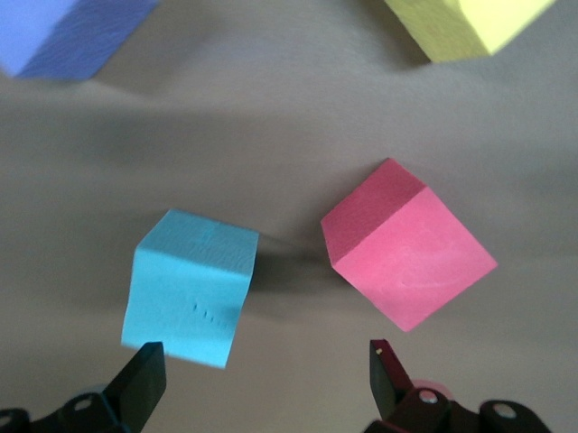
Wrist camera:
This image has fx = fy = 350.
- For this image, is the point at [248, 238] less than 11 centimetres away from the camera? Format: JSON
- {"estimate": false}
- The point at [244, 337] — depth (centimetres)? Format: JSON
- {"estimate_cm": 25.6}
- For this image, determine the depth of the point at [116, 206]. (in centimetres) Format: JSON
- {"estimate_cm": 21.9}
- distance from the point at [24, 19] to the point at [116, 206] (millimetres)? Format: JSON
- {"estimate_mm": 111}
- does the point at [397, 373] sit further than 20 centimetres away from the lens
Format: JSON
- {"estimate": false}
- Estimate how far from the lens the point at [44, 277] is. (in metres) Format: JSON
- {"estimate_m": 0.237}
